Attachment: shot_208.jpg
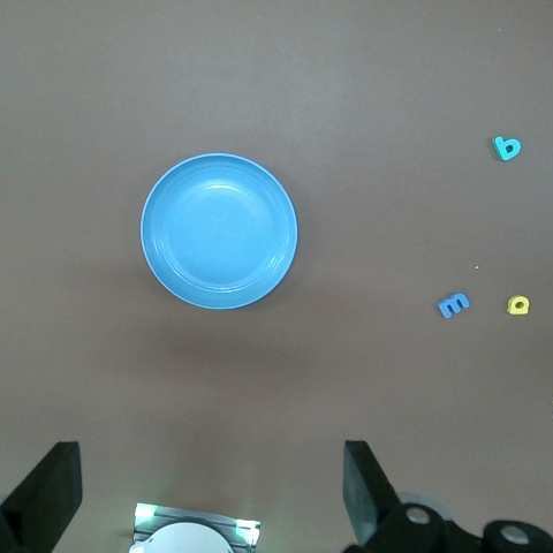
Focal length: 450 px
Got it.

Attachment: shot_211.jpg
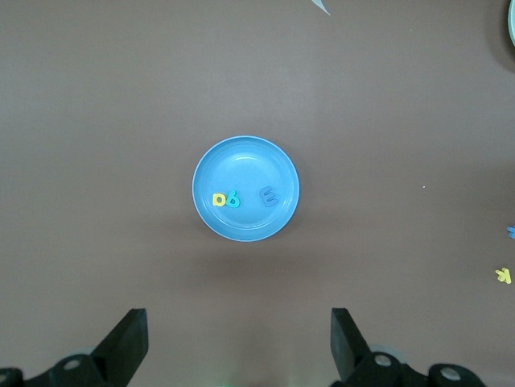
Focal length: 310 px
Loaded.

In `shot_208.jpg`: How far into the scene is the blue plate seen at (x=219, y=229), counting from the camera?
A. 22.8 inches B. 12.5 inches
A
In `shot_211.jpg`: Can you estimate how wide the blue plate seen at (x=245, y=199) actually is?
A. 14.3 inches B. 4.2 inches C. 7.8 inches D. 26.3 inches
C
